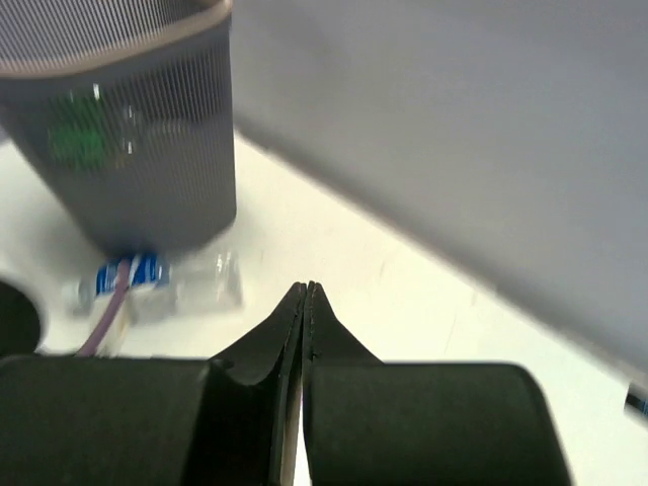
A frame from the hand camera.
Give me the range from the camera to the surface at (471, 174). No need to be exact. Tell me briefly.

Somewhere near 51 cm.

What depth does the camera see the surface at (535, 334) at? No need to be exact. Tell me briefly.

That's 52 cm.

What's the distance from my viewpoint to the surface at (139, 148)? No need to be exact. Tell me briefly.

Around 39 cm.

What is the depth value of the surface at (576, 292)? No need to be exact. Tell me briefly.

Estimated at 51 cm.

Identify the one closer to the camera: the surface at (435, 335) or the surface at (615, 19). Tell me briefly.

The closer one is the surface at (615, 19).

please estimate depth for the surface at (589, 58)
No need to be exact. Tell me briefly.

Estimated at 36 cm.

